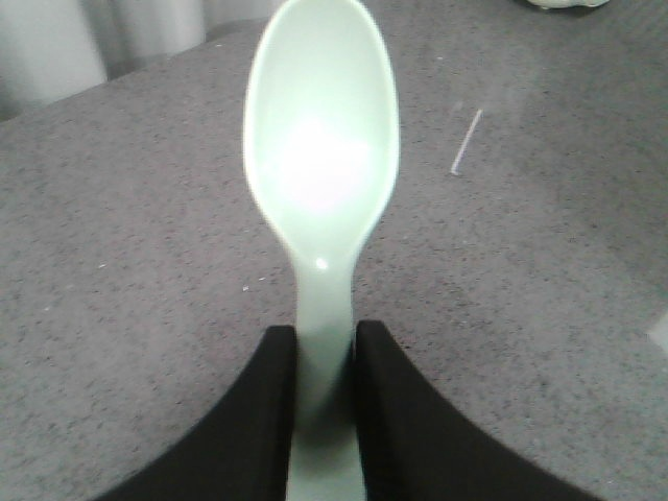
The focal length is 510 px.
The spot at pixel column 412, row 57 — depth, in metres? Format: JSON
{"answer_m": 0.61}
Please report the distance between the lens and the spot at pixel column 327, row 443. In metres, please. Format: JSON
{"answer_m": 0.11}
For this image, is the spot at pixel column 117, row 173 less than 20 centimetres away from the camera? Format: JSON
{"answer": false}
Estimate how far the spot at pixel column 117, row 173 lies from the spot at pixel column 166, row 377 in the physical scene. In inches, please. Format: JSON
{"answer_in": 8}
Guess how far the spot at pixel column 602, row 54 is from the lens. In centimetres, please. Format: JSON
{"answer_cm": 63}
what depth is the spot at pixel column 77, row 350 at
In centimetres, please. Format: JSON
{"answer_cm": 40}
